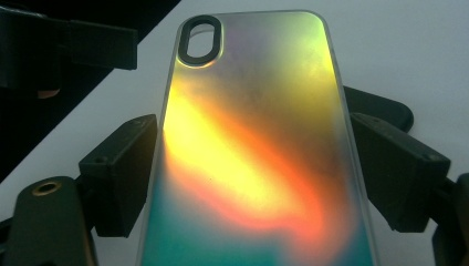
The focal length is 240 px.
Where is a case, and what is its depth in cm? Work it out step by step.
Position in the image: (249, 144)
Edges: (158, 137), (353, 137)
Apparent size = 353 - 158 = 195 px
Physical size: about 6.4 cm
Depth = focal length * physical size / apparent size = 240 * 6.4 / 195 = 7.9 cm
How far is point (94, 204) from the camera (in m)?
0.068
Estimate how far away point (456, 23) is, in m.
0.172
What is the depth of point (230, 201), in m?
0.071
